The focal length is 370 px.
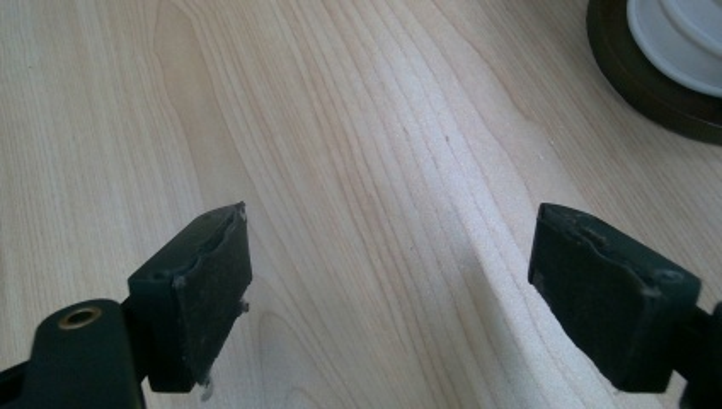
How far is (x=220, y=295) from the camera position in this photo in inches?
3.08

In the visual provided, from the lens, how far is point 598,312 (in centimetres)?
7.2

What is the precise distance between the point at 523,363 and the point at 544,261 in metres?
0.058

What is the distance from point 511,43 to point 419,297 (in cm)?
11.7

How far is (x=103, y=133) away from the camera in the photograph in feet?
0.576

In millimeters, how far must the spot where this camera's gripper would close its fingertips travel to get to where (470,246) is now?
45

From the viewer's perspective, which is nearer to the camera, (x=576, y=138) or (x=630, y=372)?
(x=630, y=372)

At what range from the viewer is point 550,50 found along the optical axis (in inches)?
6.24

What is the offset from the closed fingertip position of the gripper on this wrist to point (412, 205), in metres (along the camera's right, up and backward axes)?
(0.012, 0.006, -0.035)

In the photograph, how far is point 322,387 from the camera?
0.439 feet

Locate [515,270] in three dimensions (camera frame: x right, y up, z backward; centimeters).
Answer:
(5.7, -2.4, -13.7)

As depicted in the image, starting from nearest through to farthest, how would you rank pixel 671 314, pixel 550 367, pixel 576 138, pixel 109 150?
pixel 671 314, pixel 550 367, pixel 576 138, pixel 109 150

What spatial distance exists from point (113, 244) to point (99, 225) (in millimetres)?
12

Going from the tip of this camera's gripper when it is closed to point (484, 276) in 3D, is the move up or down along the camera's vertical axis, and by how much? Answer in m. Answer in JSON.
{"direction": "down", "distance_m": 0.020}

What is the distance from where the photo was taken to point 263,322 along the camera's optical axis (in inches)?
5.62

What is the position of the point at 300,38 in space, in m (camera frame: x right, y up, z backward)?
(-0.028, 0.079, -0.176)

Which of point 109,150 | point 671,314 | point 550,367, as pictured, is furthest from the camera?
point 109,150

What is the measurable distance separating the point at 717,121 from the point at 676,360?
11.4 centimetres

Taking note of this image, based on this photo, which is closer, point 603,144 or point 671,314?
point 671,314

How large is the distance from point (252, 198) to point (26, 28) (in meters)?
0.170

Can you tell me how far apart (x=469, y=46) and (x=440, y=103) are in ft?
0.100

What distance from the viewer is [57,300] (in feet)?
0.511

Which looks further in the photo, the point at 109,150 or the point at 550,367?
the point at 109,150

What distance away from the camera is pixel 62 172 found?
0.173m

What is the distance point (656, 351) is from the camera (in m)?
0.063

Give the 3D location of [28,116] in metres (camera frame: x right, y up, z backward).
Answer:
(-0.166, 0.044, -0.184)

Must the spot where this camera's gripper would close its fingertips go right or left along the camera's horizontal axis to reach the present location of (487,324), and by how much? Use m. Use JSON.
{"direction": "right", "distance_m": 0.037}
